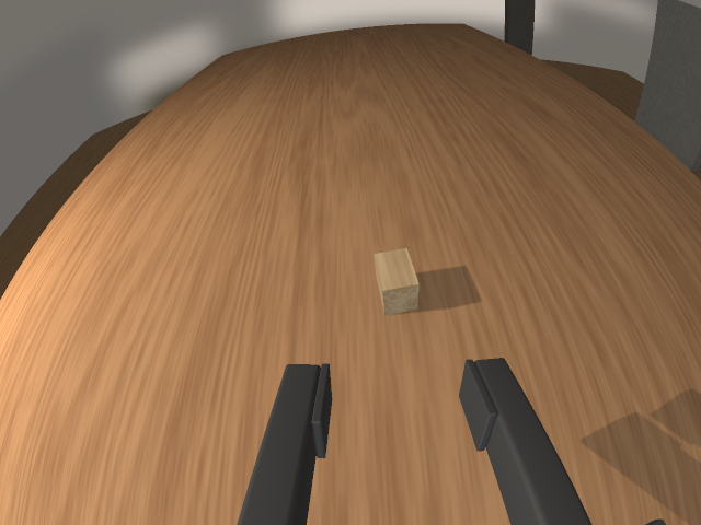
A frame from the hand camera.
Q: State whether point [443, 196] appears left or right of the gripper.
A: It's right for point [443, 196].
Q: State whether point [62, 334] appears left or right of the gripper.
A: It's left for point [62, 334].
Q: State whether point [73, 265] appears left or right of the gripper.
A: It's left for point [73, 265].
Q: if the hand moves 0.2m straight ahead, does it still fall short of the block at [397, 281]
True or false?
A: false
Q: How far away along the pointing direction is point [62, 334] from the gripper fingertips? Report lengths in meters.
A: 0.100m.
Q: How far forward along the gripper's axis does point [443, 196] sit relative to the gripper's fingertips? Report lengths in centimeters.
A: Around 20.3cm forward.
